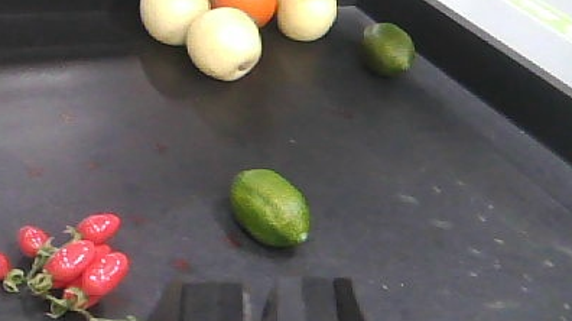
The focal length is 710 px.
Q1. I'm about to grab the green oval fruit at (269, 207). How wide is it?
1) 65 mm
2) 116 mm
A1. 1

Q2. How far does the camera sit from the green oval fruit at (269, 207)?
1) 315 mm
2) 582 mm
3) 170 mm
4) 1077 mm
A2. 2

